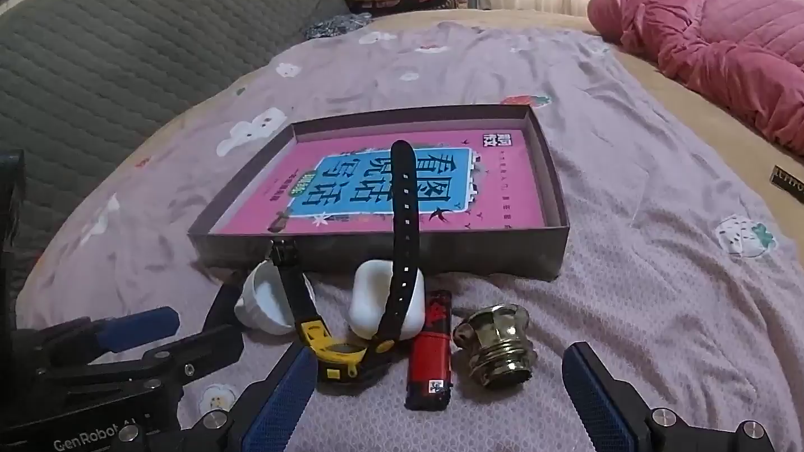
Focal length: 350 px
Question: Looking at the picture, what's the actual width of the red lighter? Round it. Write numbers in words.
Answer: Two centimetres.

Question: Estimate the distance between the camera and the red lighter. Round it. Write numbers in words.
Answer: Nineteen centimetres.

